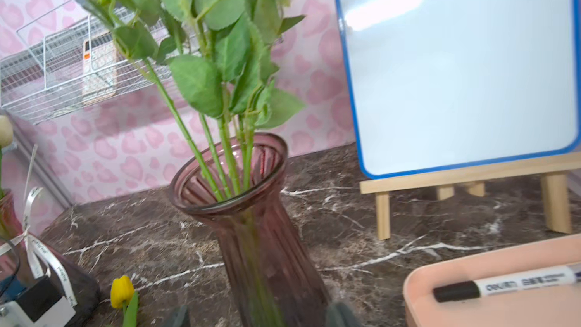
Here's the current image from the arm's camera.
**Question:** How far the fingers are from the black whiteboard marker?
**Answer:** ~11.1 inches

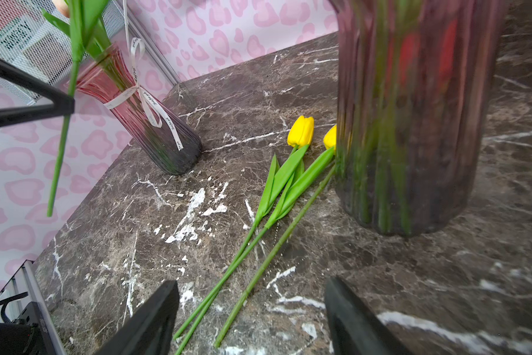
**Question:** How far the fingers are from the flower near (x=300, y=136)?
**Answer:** ~8.9 inches

